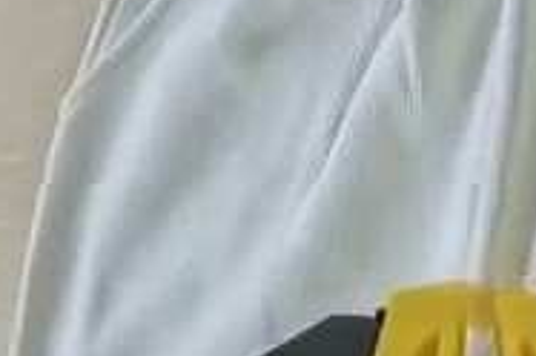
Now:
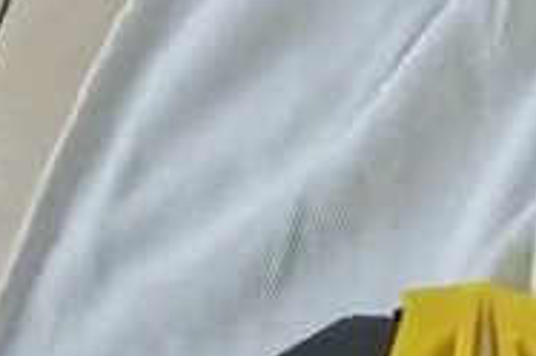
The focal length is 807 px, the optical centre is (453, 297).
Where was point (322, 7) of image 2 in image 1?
[244, 103]
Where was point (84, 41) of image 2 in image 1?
[24, 175]
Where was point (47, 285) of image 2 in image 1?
out of view
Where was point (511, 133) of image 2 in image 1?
[454, 197]
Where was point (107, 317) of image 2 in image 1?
out of view
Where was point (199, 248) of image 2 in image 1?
out of view
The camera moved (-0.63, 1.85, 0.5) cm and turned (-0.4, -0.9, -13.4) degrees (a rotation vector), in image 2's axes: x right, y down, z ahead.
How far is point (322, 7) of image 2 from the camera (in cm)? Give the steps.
In image 1: (244, 103)
Lens distortion: too large to triangulate
Estimated depth ≈ 30.8 cm
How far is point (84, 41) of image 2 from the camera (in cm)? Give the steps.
In image 1: (24, 175)
Lens distortion: too large to triangulate
Estimated depth ≈ 42.9 cm
